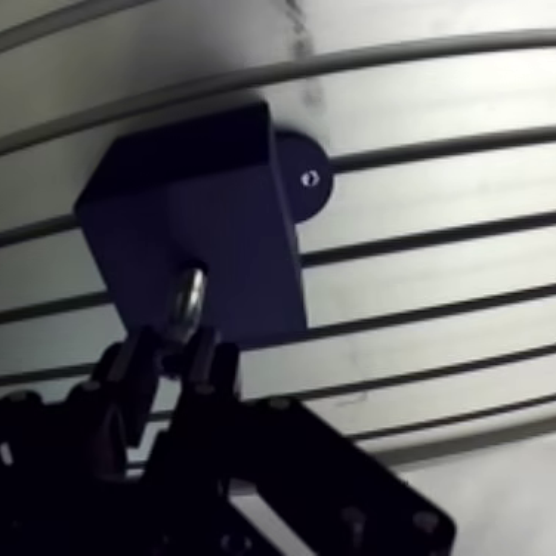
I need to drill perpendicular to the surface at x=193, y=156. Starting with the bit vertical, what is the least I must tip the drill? ~89 deg.
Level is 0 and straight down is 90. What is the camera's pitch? ~55 deg.
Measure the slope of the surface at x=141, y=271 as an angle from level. ~1 deg.
